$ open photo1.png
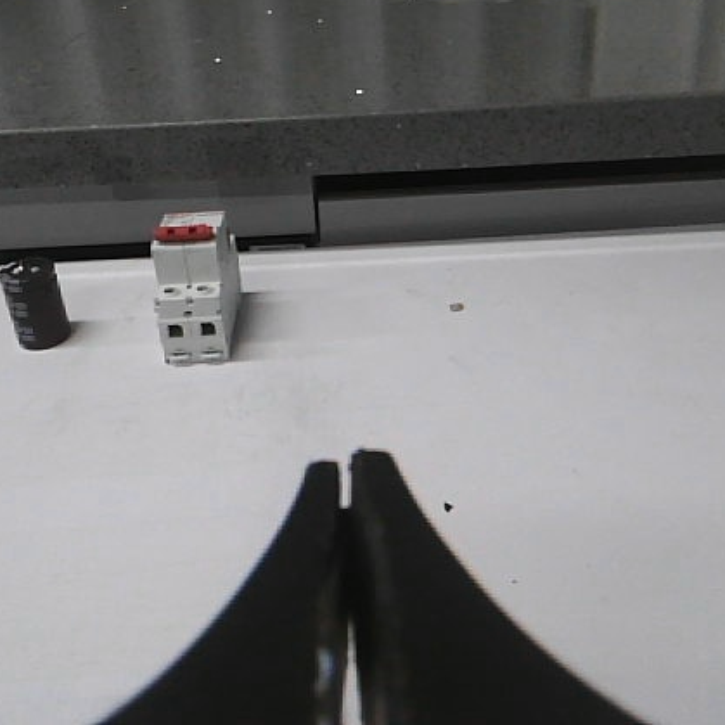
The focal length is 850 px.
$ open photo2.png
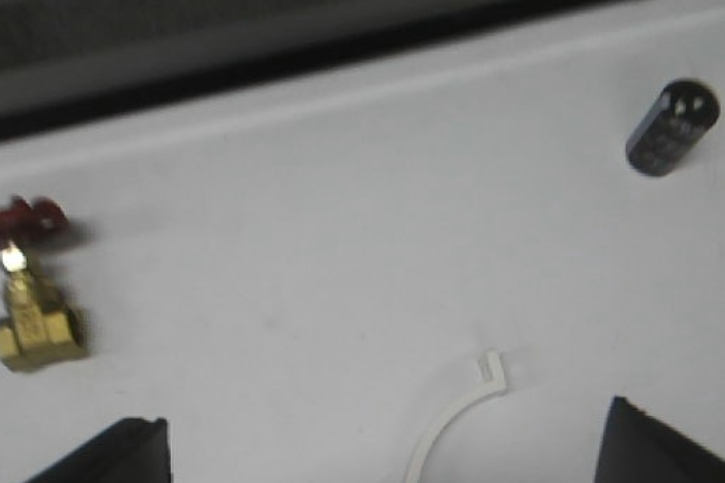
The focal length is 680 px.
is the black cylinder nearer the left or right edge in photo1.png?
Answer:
left
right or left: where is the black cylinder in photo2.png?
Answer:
right
